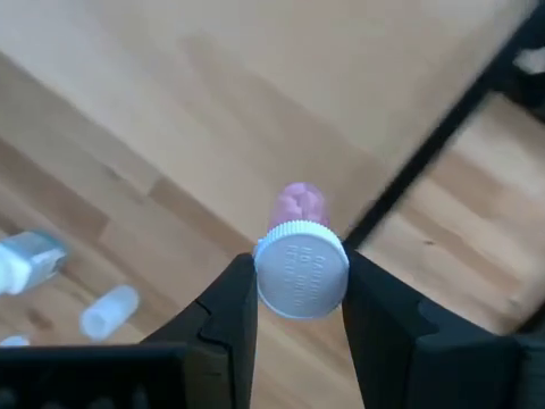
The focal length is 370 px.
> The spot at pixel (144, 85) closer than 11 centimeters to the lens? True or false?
false
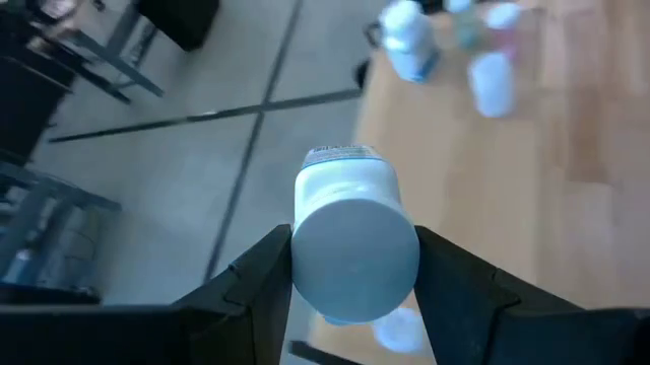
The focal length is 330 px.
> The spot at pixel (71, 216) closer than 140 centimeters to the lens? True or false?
false
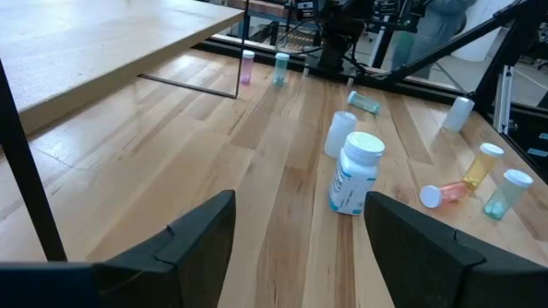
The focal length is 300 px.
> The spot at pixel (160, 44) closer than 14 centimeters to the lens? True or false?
false
